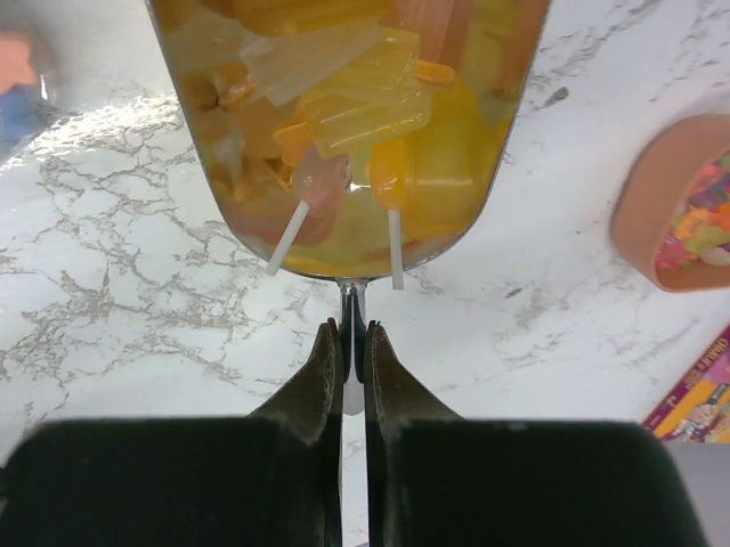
Comparing the surface at [519, 401] and the surface at [236, 255], the smaller distance from the camera belongs to the surface at [236, 255].
The 3D distance between the surface at [59, 392] and the surface at [26, 90] comes to 17.9cm.
The z-distance from the camera to the surface at [530, 115] is 23.6cm.
